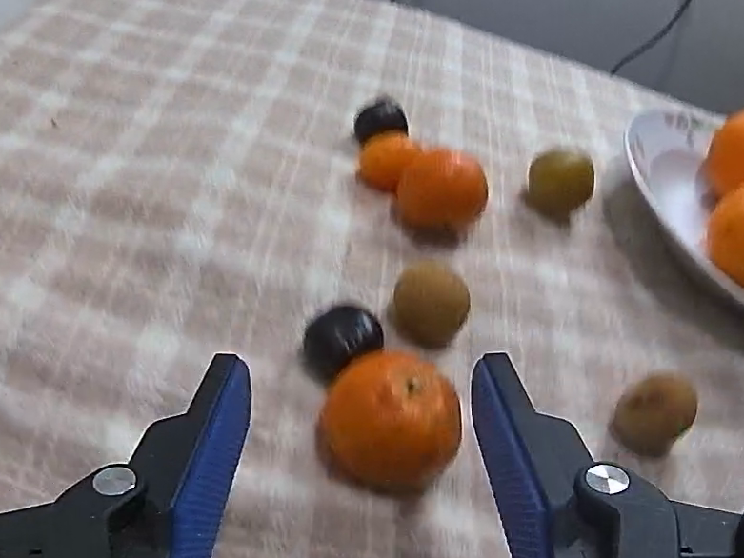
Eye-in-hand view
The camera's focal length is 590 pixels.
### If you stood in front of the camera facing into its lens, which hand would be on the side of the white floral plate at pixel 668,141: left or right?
Left.

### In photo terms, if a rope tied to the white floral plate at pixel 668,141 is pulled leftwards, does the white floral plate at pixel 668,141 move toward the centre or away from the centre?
Toward the centre.

